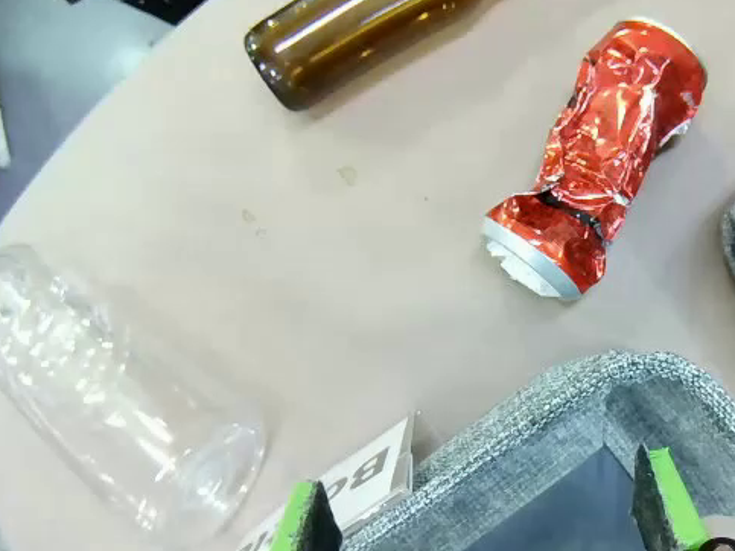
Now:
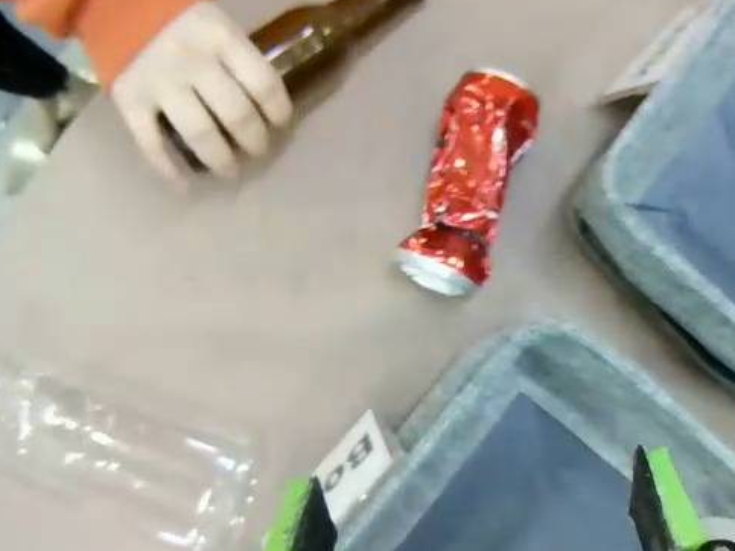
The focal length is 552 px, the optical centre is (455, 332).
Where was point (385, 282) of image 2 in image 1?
[469, 268]
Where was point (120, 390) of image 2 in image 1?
[144, 322]
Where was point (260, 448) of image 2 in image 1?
[271, 433]
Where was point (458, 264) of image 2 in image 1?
[558, 252]
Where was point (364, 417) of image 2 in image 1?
[394, 429]
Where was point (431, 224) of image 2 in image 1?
[534, 193]
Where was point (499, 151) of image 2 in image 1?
[645, 119]
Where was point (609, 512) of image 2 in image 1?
out of view
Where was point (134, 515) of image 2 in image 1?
[124, 463]
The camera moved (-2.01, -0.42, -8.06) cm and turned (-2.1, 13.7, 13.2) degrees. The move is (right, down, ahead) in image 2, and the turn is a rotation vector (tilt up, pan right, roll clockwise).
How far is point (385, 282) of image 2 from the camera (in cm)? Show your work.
Match in image 1: (469, 268)
Lens distortion: small
Corrected for the turn = (469, 268) rotated by (2.1, -13.7, -13.2) degrees = (318, 259)
Disparity in x = 318 - 385 = -67 px
Pixels from centre = 318 - 455 = -137 px
Depth = (focal length * move right - pixels from centre * move ahead) / disparity = (552 * (-2.01) - (-137) * (-8.06)) / (-67) = (-1109.52 - 1104.22) / (-67) = -2213.74 / (-67) = 33.0 cm
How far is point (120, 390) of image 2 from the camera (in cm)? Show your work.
Match in image 1: (144, 322)
Lens distortion: too large to triangulate
Depth by eye: about 31.6 cm
